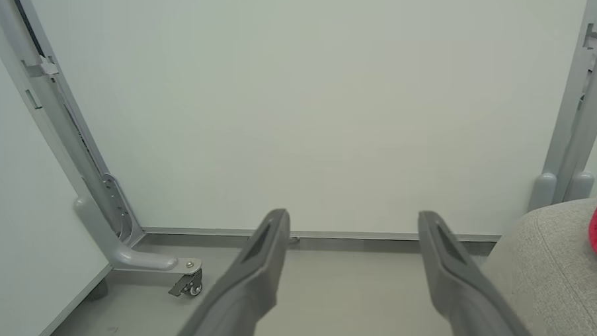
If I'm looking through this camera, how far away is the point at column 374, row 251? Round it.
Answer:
79 centimetres
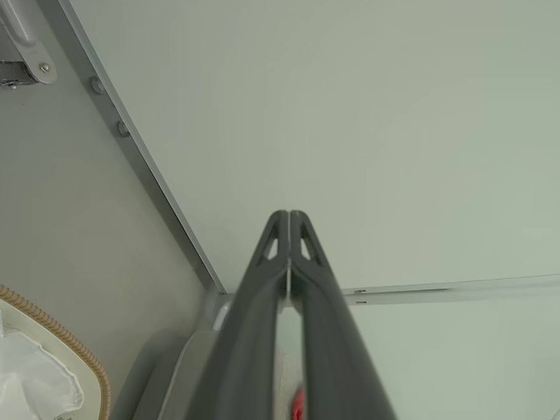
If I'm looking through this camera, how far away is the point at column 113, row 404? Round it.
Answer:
59 centimetres
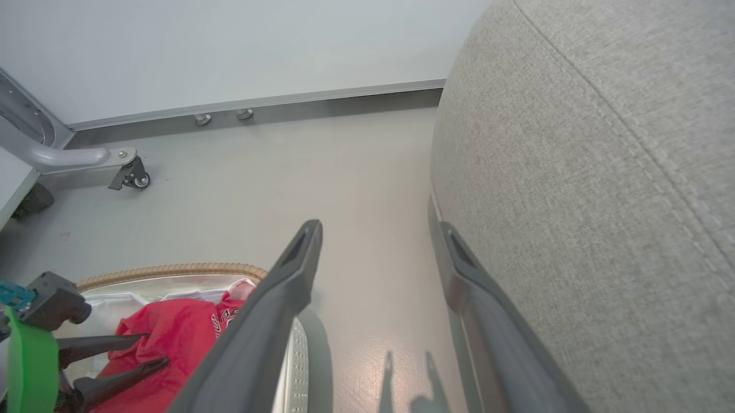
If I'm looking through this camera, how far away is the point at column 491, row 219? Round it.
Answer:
19 centimetres
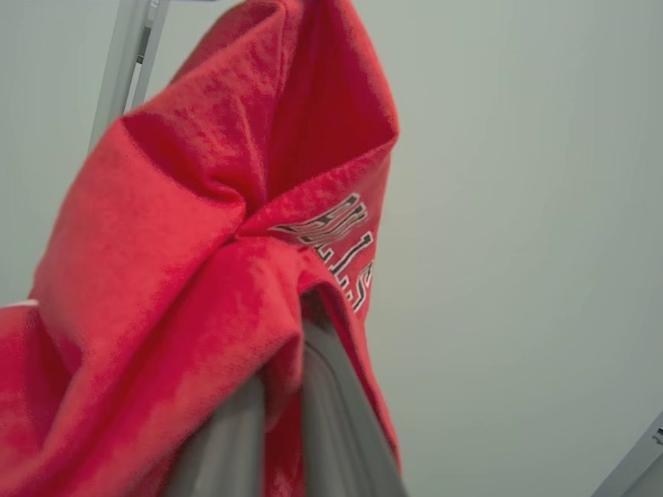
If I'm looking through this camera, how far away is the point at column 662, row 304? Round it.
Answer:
54 centimetres
